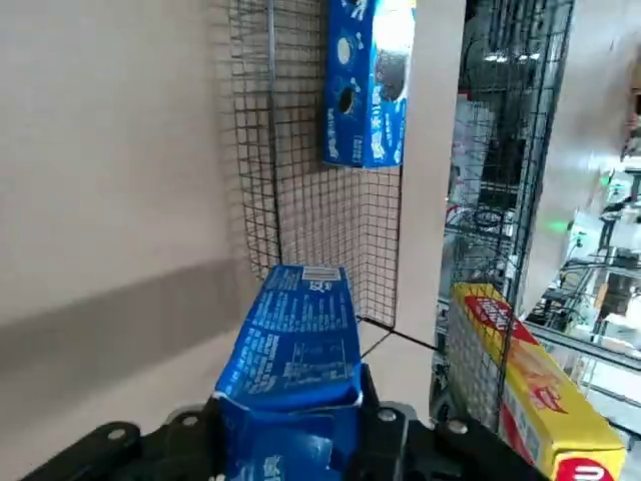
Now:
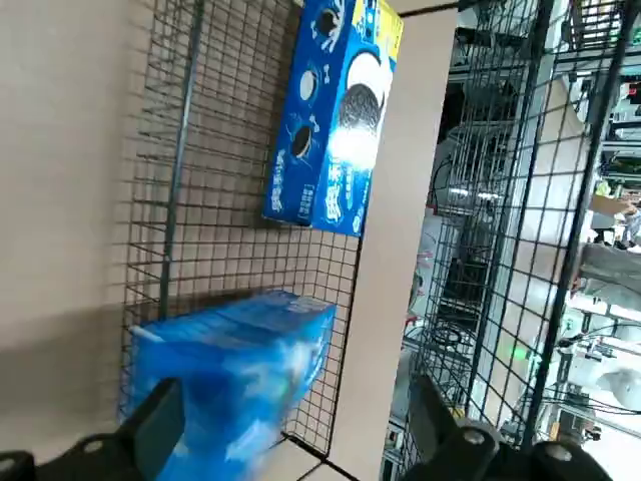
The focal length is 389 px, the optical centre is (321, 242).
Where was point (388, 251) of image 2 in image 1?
[424, 161]
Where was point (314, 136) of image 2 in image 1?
[356, 96]
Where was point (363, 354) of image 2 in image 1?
[412, 250]
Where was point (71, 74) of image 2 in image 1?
[187, 99]
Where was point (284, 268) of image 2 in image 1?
[344, 196]
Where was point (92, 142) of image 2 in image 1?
[207, 142]
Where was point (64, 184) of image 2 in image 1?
[198, 175]
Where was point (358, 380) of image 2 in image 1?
[410, 271]
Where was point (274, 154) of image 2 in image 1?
[325, 111]
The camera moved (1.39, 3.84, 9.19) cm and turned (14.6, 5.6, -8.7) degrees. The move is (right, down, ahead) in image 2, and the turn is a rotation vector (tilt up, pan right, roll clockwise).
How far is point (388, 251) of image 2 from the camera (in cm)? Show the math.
Match in image 1: (424, 161)
Lens distortion: small
Without the rotation = (424, 161) rotated by (-14.6, -5.6, 8.7) degrees = (386, 275)
Parallax in y = 275 − 251 = 24 px
Pixels from centre = 275 − 242 = 33 px
Depth = (focal length × move down − pixels from centre × move ahead) / parallax = (389 × 3.84 − 33 × 9.19) / 24 = (1493.76 − 303.27) / 24 = 1190.49 / 24 = 49.6 cm
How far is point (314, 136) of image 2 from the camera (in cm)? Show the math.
Match in image 1: (356, 96)
Lens distortion: small
Without the rotation = (356, 96) rotated by (-14.6, -5.6, 8.7) degrees = (330, 205)
Parallax in y = 205 − 136 = 69 px
Pixels from centre = 205 − 242 = -37 px
Depth = (focal length × move down − pixels from centre × move ahead) / parallax = (389 × 3.84 − (-37) × 9.19) / 69 = (1493.76 − (-340.03)) / 69 = 1833.79 / 69 = 26.6 cm
